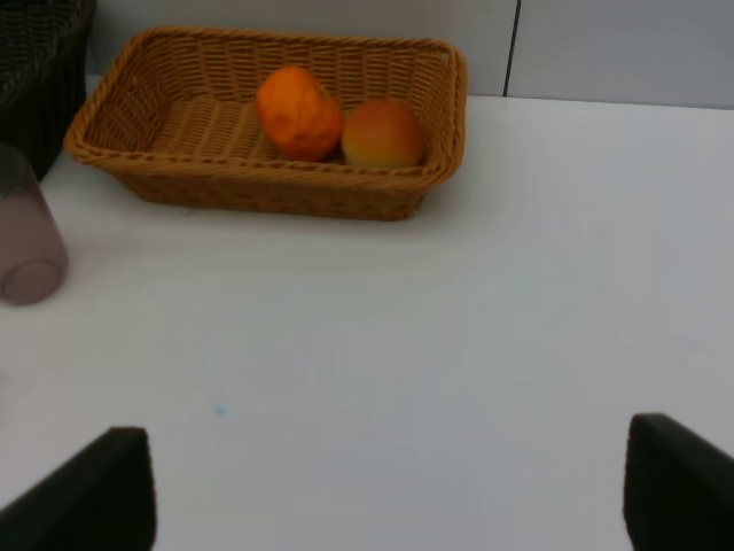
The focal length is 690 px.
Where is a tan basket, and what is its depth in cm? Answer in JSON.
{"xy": [263, 189], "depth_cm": 51.5}
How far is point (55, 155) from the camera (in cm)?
60.2
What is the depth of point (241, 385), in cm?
44.3
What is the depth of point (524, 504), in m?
0.385
